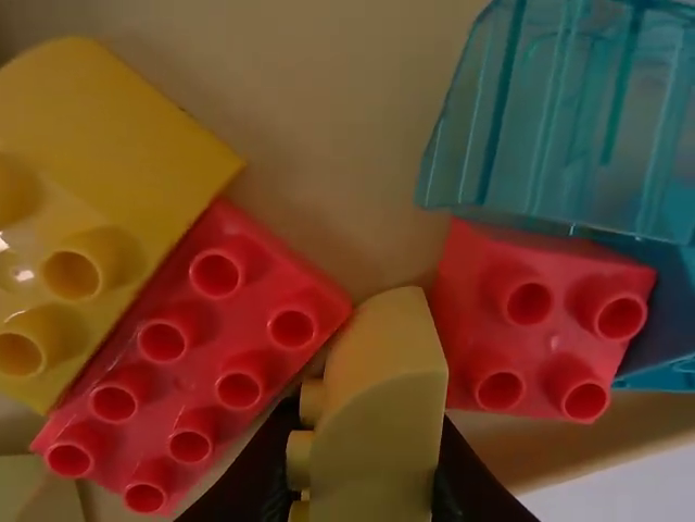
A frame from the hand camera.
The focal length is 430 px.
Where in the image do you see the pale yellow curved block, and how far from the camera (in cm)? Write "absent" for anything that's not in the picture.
(380, 404), 6cm
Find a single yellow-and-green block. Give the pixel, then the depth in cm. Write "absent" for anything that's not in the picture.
absent
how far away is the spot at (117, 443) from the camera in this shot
8cm, roughly.
